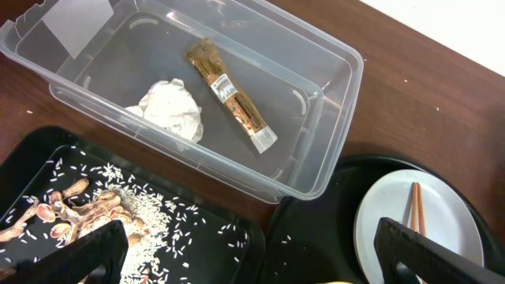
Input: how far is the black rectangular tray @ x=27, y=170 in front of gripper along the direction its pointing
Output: 16.0 cm.
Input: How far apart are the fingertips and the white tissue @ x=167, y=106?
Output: 22.4 cm.
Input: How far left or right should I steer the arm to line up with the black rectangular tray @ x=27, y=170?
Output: 24.2 cm left.
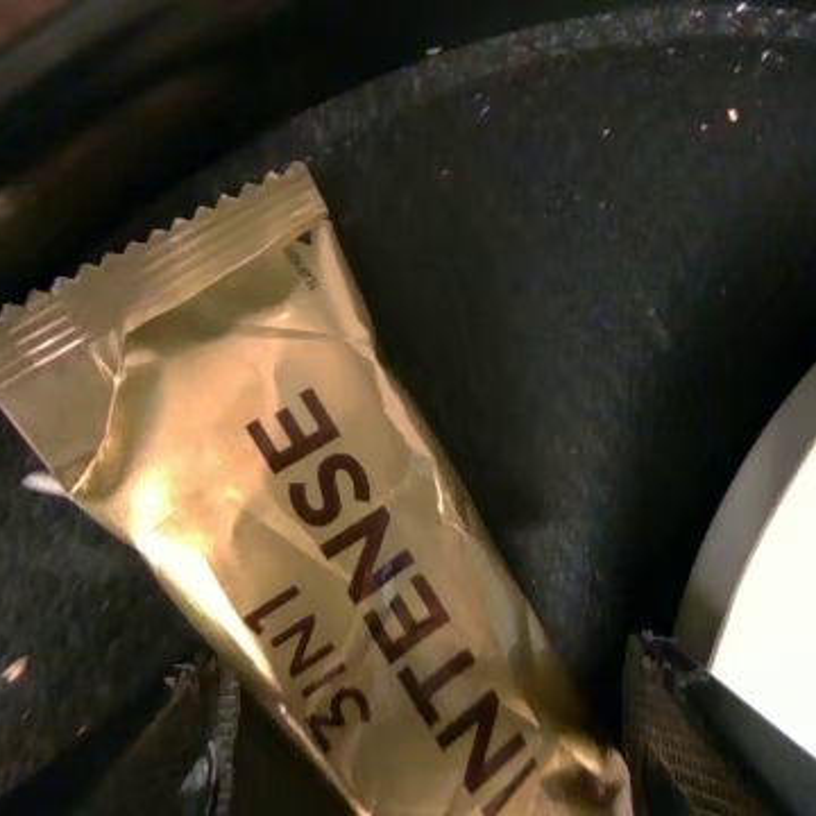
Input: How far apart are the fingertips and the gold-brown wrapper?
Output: 4.8 cm.
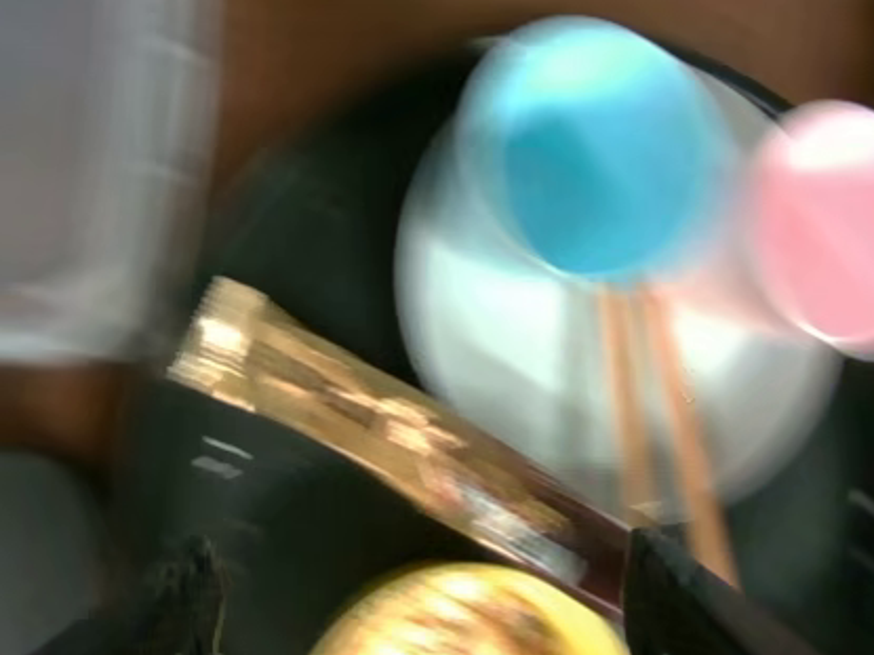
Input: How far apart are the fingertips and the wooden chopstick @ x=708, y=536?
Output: 22.1 cm.
